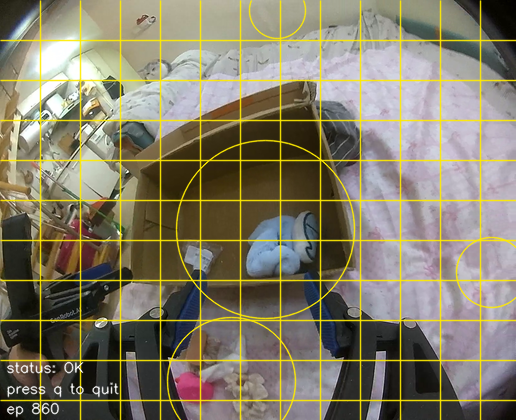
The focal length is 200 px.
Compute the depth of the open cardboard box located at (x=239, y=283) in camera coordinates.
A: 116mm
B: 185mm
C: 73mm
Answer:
B
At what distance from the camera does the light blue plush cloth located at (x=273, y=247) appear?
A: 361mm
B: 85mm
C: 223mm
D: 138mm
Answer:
C
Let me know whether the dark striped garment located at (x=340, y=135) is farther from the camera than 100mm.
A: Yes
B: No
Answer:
A
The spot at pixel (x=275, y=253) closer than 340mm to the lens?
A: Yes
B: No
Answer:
A
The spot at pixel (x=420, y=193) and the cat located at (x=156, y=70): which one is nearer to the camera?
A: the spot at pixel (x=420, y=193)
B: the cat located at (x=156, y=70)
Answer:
A
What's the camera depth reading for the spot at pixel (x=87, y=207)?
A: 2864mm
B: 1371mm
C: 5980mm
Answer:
B
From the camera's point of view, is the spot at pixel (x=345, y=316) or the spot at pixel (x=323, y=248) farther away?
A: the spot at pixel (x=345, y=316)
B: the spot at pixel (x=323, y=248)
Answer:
B
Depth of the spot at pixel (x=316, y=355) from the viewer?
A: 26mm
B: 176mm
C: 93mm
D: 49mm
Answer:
B
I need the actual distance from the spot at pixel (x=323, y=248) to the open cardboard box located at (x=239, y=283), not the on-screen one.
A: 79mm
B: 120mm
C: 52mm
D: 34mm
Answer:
B
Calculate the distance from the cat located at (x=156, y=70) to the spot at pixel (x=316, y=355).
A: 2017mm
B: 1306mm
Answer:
B
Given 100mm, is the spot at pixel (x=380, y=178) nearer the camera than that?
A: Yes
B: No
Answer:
B
